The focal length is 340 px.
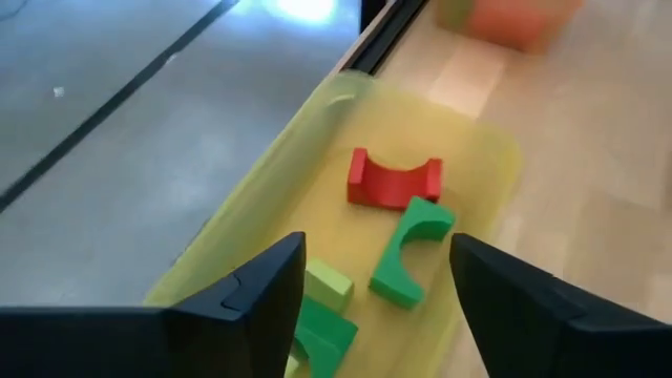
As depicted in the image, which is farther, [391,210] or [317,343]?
[391,210]

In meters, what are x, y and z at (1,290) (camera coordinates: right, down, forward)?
(-1.036, 0.300, 1.035)

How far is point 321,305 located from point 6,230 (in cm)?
144.6

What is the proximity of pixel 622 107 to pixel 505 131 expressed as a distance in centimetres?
10.6

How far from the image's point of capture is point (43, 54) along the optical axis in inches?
59.99

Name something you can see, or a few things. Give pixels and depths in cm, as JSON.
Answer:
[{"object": "yellow tray", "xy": [478, 158], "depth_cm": 21.0}]

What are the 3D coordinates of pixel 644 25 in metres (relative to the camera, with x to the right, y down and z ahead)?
(0.297, -0.163, 0.328)

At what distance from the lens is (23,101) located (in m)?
1.389

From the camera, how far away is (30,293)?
1.030m

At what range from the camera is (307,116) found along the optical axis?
210 mm

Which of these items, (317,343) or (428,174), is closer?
(317,343)

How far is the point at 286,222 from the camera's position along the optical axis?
23.3cm

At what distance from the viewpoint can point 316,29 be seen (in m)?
1.575

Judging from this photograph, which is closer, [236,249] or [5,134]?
[236,249]

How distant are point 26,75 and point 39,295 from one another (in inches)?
40.65

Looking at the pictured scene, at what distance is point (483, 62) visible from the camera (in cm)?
31.1

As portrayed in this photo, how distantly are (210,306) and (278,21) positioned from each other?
70.15 inches

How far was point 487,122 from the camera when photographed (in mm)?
278
